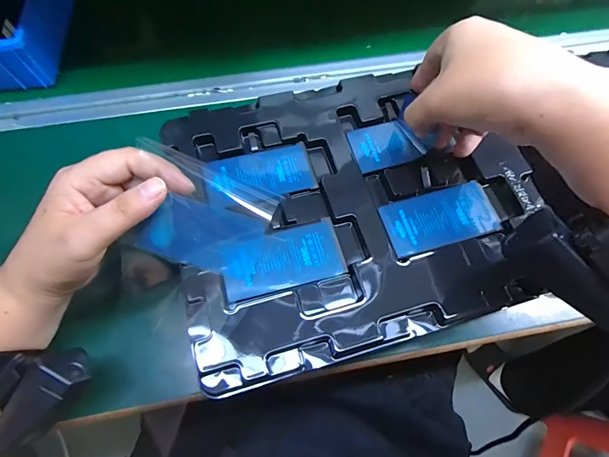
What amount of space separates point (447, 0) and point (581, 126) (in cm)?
74.2

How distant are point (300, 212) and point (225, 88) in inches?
9.30

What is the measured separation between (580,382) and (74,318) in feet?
3.23

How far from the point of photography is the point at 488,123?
0.19 meters

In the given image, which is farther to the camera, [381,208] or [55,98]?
[55,98]

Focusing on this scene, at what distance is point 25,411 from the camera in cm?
21.8

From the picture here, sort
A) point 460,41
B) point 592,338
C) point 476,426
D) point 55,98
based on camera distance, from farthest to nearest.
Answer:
point 476,426 → point 592,338 → point 55,98 → point 460,41

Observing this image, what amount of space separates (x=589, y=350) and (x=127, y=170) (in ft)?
3.19

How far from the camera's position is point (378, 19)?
0.73m

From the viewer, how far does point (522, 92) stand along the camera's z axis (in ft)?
0.55

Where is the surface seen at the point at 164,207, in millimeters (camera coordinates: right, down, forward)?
(-98, -15, 238)

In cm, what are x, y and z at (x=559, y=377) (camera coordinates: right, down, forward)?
(60.2, 35.1, 79.9)

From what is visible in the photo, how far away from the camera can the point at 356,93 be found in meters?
0.30

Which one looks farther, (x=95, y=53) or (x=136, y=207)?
(x=95, y=53)

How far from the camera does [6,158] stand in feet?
1.39

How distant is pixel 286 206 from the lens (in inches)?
10.15

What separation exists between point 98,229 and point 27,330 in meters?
0.09

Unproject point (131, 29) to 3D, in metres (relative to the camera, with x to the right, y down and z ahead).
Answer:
(-0.316, -0.364, 0.618)

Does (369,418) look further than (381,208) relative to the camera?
Yes

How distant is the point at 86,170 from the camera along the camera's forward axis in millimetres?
211

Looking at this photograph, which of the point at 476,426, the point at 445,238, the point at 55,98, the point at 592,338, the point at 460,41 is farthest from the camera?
the point at 476,426

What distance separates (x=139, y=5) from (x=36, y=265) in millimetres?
582

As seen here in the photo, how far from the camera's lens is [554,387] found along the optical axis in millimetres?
806
